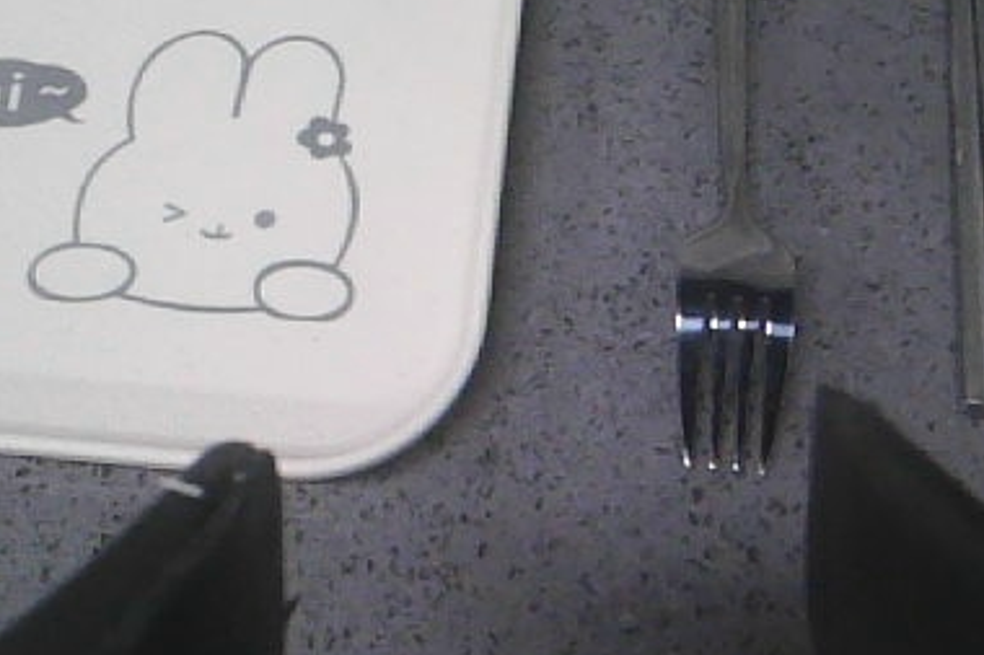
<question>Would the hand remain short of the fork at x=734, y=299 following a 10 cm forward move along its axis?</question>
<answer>Yes.</answer>
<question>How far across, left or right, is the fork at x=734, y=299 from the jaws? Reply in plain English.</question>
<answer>Lining my fingers up with the fork at x=734, y=299 takes a sideways move of 3.9 cm to the right.</answer>
